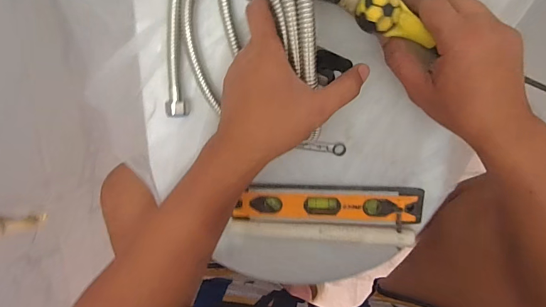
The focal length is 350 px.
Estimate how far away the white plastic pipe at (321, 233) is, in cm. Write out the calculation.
Opposite edges: (228, 227), (415, 239)
Real size: about 21.8 cm
Size in pixels = sqrt((415 - 228)^2 + (239 - 227)^2) = 187 px
Distance = focal length * real size / size in pixels = 350 * 21.8 / 187 = 40.8 cm
